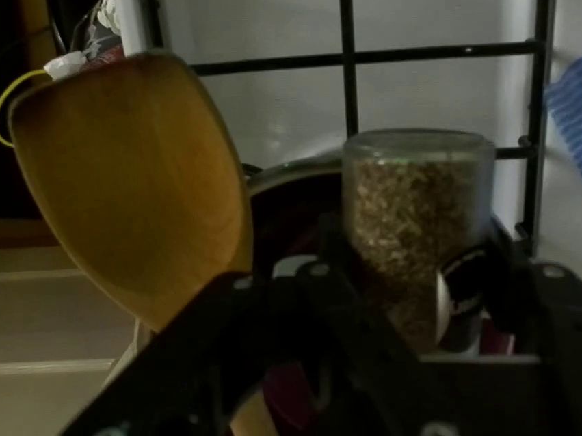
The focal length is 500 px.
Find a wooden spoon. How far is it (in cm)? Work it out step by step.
Pixel: (137, 183)
Opposite edges: (54, 232), (231, 143)
Size in the image = sqrt((231 - 54)**2 + (232 - 143)**2) = 198 px
Actual size ~ 6.8 cm
Distance from the camera = focal length * actual size / size in the image = 500 * 6.8 / 198 = 17.2 cm
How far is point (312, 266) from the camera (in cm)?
12.7
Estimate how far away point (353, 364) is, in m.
0.085
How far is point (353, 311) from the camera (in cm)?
10.1
